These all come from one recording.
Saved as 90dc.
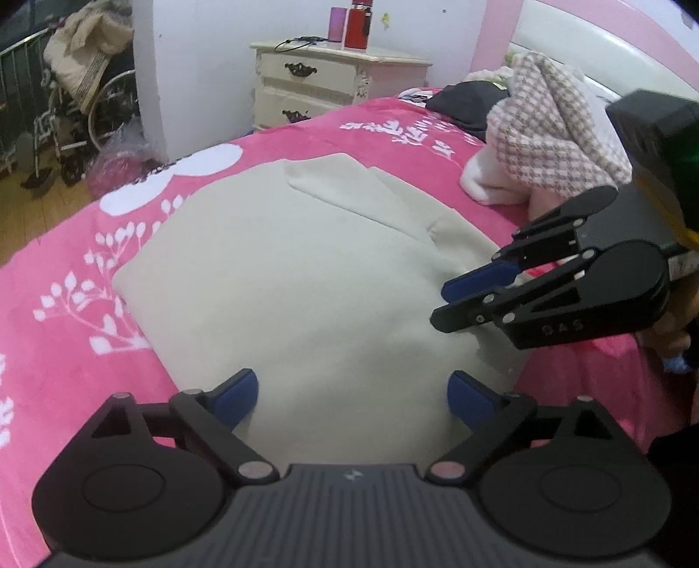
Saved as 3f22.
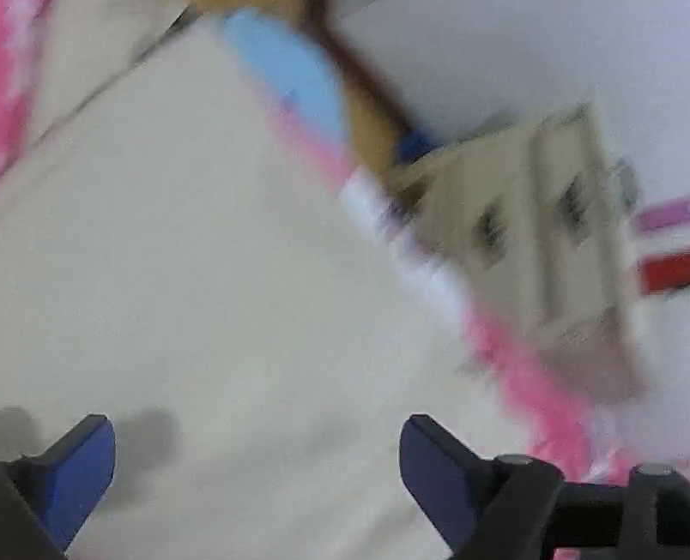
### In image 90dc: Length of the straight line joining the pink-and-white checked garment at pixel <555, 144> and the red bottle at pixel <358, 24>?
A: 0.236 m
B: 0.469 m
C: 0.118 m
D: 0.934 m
D: 0.934 m

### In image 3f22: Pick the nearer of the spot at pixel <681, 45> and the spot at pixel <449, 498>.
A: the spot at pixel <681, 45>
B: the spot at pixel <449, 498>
B: the spot at pixel <449, 498>

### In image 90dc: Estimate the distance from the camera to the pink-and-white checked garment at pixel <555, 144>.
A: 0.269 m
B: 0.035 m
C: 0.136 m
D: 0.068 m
A: 0.269 m

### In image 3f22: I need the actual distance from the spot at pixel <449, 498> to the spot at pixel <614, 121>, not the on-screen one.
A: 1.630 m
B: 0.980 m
A: 1.630 m

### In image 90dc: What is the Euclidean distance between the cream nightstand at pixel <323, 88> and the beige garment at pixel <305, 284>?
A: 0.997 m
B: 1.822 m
A: 0.997 m

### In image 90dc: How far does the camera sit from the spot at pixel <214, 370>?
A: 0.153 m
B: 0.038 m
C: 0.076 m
A: 0.153 m

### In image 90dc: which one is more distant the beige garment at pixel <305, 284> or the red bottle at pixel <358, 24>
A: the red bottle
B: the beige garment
A: the red bottle

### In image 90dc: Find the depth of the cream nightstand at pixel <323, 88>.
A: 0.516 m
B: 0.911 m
B: 0.911 m

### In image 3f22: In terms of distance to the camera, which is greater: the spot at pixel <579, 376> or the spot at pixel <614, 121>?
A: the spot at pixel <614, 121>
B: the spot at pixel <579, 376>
A: the spot at pixel <614, 121>

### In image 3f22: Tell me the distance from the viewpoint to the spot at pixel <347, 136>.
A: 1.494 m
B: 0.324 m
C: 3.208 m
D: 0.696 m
A: 1.494 m

